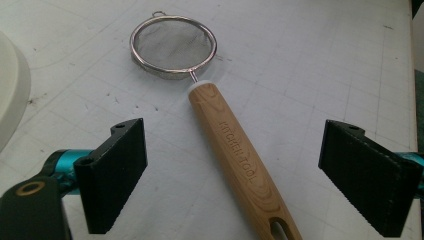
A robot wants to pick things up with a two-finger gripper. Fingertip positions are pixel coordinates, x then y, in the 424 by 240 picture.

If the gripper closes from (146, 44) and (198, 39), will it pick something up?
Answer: No

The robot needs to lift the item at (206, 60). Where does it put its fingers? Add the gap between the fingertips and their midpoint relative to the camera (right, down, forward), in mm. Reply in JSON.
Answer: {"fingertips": [[121, 52], [224, 48]], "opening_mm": 90, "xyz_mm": [-33, -62, 191]}

